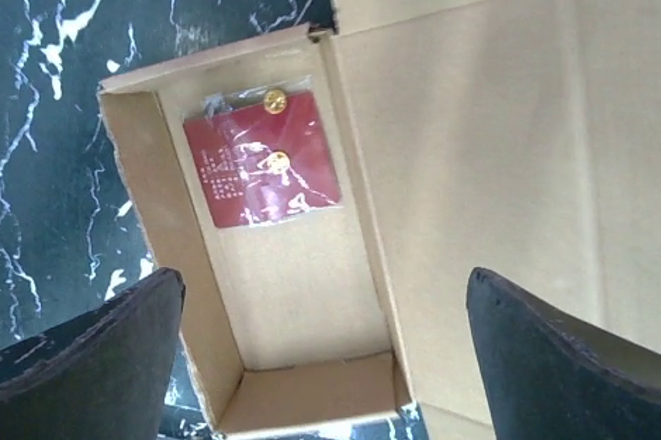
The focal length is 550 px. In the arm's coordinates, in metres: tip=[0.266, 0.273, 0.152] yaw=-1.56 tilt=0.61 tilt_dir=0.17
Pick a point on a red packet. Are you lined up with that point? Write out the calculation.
Red packet: pixel (263, 163)
Where the gripper would land, going straight down: (356, 194)
Offset right in the picture ~ -0.048 m
Offset up in the picture ~ 0.010 m
Picture right, in the arm's axes = (cos(yaw), sin(yaw)) = (cos(-1.56), sin(-1.56)) = (0.011, -1.000)
Picture up, in the arm's axes = (-sin(yaw), cos(yaw)) = (1.000, 0.011)
Move = offset right * picture right + offset up * picture up = -0.048 * (0.011, -1.000) + 0.010 * (1.000, 0.011) = (0.009, 0.048) m
Target = tip + move = (0.266, 0.273) + (0.009, 0.048) = (0.275, 0.321) m
Length of the move = sqrt(0.009**2 + 0.048**2) = 0.049 m
Lined up (within 0.02 m)? 0.049 >= 0.02, so no
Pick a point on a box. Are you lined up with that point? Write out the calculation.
Box: pixel (560, 132)
Where the gripper would land, going straight down: (356, 194)
Offset right in the picture ~ 0.068 m
Offset up in the picture ~ 0.037 m
Picture right, in the arm's axes = (cos(yaw), sin(yaw)) = (cos(-1.56), sin(-1.56)) = (0.011, -1.000)
Picture up, in the arm's axes = (-sin(yaw), cos(yaw)) = (1.000, 0.011)
Move = offset right * picture right + offset up * picture up = 0.068 * (0.011, -1.000) + 0.037 * (1.000, 0.011) = (0.038, -0.068) m
Target = tip + move = (0.266, 0.273) + (0.038, -0.068) = (0.304, 0.205) m
Length of the move = sqrt(0.038**2 + (-0.068)**2) = 0.078 m
Lined up (within 0.02 m)? 0.078 >= 0.02, so no
